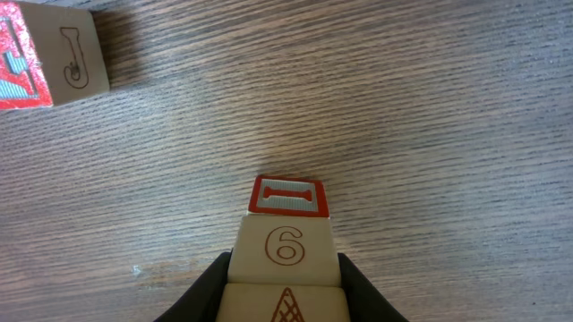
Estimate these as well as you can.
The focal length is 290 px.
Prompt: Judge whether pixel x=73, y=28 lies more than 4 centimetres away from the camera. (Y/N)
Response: Y

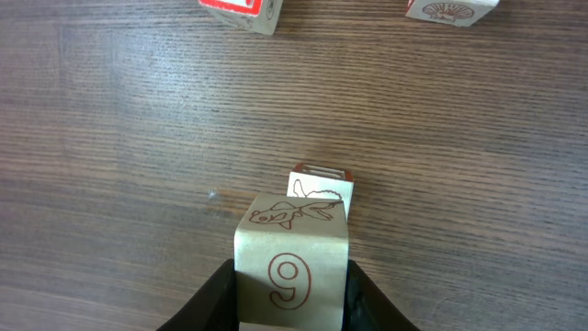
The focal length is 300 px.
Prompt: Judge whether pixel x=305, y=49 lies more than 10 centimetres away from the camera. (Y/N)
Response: Y

